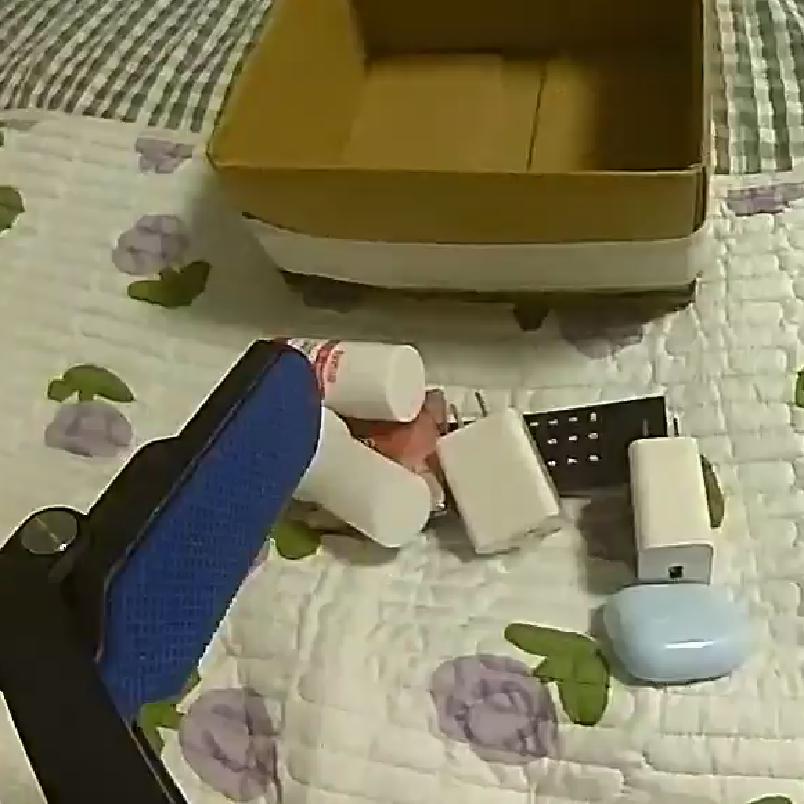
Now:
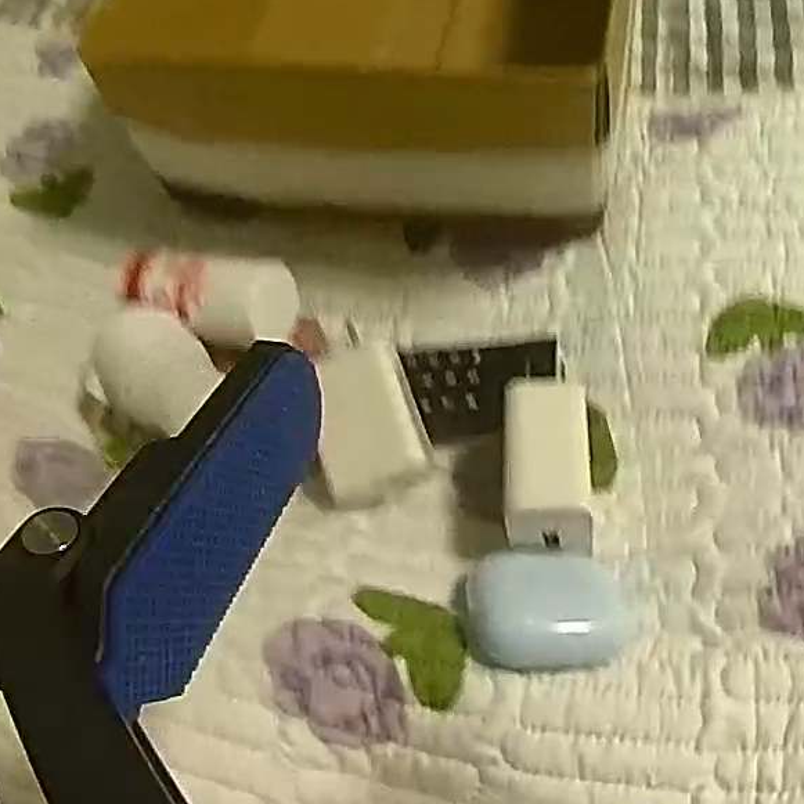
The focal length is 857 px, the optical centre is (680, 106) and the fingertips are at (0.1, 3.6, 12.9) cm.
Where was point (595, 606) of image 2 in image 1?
[716, 626]
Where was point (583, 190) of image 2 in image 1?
[679, 268]
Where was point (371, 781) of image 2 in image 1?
[528, 792]
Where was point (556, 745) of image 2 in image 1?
[692, 746]
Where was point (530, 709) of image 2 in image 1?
[668, 717]
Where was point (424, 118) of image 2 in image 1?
[535, 212]
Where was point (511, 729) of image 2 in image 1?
[651, 737]
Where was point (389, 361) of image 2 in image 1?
[517, 426]
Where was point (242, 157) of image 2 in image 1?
[365, 250]
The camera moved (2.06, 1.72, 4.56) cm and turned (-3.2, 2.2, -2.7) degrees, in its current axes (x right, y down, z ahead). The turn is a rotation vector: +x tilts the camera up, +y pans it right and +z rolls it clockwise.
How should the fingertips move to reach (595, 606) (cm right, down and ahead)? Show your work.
Same point in image 1: (716, 626)
Lens distortion: too large to triangulate
Depth by eye: about 22.8 cm
Right of the camera: about -2.6 cm
Down from the camera: about 15.3 cm
From the fingertips = (right, down, depth) - fingertips = (-2.6, 15.3, 22.8) - (0.1, 3.6, 12.9) = (-2.7, 11.7, 9.9) cm
Would the fingertips close on that exact spot? no
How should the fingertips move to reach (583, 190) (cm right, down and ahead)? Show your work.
Same point in image 1: (679, 268)
Lens distortion: small
Corrected for the turn = (679, 268) rotated by (3.2, -2.2, 2.7) degrees = (640, 218)
Parallax in x = 640 - 583 = 57 px
Pixels from centre = 640 - 680 = -40 px
Depth = (focal length * move right - pixels from centre * move ahead) / parallax = (857 * 2.06 - (-40) * 4.56) / 57 = (1765.42 - (-182.4)) / 57 = 1947.82 / 57 = 34.2 cm
Right of the camera = (x - centre x) * depth / focal length = (583 - 680) * 34.2 / 857 = -3.9 cm
Down from the camera = (y - centre y) * depth / focal length = (190 - 106) * 34.2 / 857 = 3.4 cm
From the fingertips = (right, down, depth) - fingertips = (-3.9, 3.4, 34.2) - (0.1, 3.6, 12.9) = (-4.0, -0.2, 21.3) cm
Would the fingertips close on that exact spot? no
